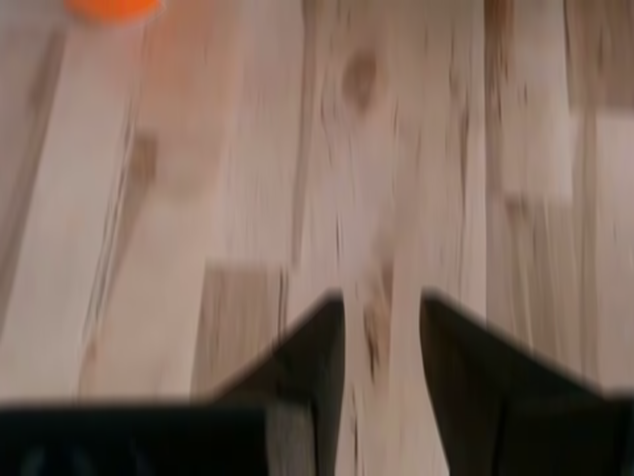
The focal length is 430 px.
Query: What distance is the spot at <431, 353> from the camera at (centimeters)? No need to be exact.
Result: Approximately 9 centimetres
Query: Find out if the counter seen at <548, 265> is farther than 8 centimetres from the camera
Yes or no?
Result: Yes
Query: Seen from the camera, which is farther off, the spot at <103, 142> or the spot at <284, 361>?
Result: The spot at <103, 142>
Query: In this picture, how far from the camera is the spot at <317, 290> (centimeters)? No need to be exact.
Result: Approximately 20 centimetres
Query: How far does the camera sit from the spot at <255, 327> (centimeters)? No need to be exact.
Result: Approximately 20 centimetres
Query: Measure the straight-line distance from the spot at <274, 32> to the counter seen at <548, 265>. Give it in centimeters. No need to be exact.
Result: Approximately 18 centimetres
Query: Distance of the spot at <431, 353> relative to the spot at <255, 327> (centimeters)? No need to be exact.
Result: Approximately 12 centimetres
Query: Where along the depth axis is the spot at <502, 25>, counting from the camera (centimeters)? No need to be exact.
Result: Approximately 23 centimetres
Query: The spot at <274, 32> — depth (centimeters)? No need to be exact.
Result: Approximately 23 centimetres
